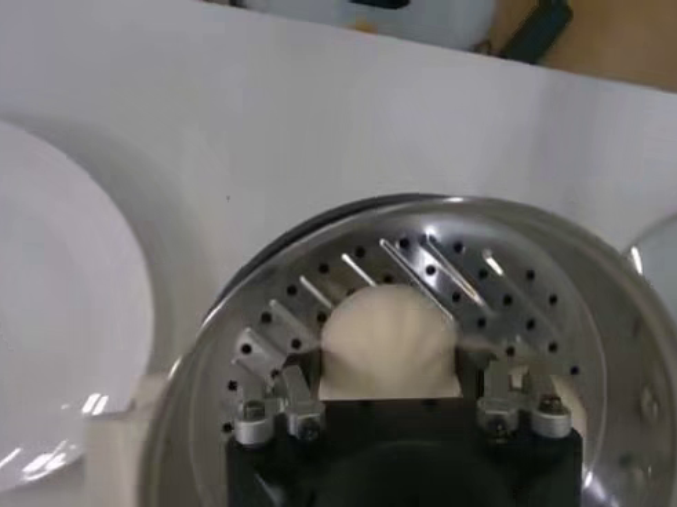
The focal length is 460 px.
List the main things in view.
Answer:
Bun, metal steamer, plate, gripper, table
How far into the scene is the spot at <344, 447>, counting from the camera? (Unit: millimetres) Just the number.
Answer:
139
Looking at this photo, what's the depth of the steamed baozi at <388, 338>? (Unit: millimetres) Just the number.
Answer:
228
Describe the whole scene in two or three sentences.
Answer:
A black gripper is holding a pale bun over a shiny metal steamer with holes in its base. The steamer sits on a white table, with a white plate to its left. Part of a clear, shiny-rimmed object shows at the right edge.
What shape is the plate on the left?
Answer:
Round
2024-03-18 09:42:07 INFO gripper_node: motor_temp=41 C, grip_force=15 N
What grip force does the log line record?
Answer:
The log line records a grip force of 15 N.
